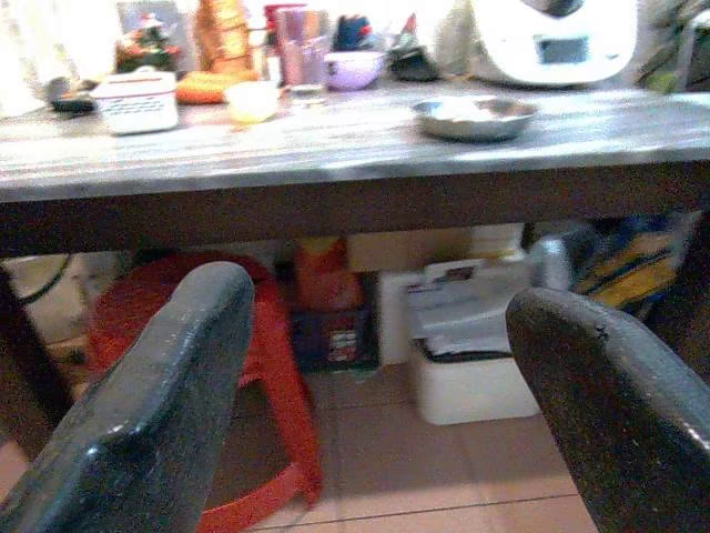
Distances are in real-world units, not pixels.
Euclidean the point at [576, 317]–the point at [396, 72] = 978 mm.
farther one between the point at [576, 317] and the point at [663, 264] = The point at [663, 264].
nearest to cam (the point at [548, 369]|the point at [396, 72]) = The point at [548, 369].
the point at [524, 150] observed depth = 485 mm.
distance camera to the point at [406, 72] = 951 mm.
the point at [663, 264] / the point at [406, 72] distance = 647 mm.
